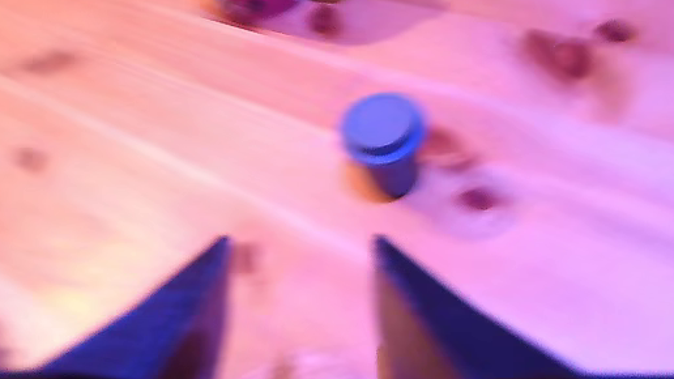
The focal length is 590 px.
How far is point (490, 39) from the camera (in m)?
0.32
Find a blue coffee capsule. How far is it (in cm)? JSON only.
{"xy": [383, 127], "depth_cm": 24.4}
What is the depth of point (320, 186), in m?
0.29
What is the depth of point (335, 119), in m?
0.31
